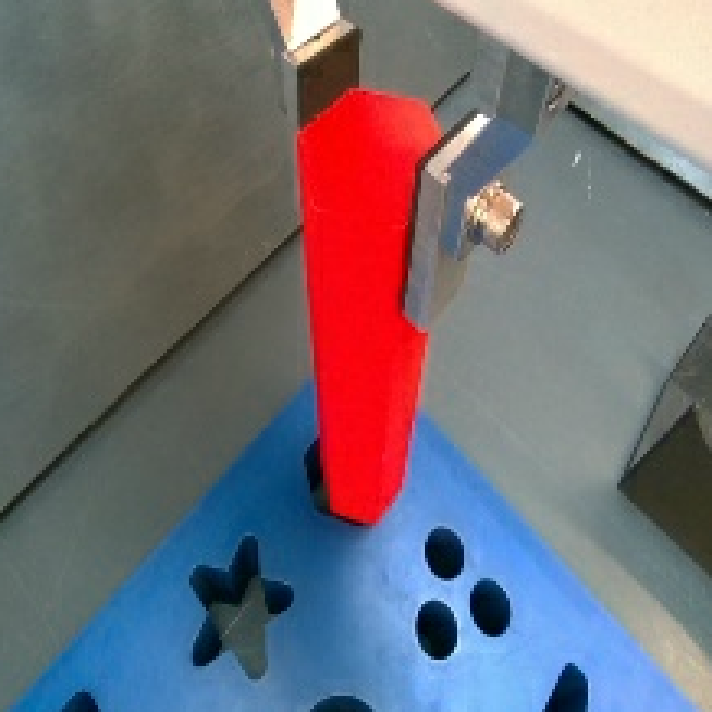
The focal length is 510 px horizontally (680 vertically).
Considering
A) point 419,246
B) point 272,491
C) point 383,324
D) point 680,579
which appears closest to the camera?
point 419,246

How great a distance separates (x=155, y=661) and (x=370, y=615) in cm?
9.4

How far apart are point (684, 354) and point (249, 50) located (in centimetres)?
33.5

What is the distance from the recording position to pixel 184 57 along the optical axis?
0.319 metres

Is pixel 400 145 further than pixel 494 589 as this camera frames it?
No

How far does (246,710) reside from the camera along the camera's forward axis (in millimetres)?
211

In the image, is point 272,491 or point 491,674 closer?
point 491,674

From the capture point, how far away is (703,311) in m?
0.391

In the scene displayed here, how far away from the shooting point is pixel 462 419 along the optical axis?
1.098ft

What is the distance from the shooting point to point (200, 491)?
0.982 ft

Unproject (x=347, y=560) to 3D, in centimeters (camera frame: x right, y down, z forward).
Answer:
(-0.4, 7.2, 24.0)

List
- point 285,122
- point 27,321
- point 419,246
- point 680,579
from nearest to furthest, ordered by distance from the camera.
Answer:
point 419,246, point 27,321, point 680,579, point 285,122

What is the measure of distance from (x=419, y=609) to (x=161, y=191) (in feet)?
0.781

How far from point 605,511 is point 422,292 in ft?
0.808

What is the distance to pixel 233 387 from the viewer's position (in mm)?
330

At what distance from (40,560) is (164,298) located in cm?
13.2

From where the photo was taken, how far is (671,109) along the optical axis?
0.063 meters

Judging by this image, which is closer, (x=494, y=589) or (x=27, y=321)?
(x=494, y=589)

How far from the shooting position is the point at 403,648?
22.6 centimetres

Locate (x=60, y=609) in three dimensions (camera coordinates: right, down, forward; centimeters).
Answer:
(-15.7, 10.1, 26.5)

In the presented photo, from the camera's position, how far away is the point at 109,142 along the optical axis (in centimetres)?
29.6

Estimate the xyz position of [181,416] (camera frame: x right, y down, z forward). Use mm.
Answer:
(-110, 28, 319)

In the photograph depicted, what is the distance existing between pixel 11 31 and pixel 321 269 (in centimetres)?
24.2
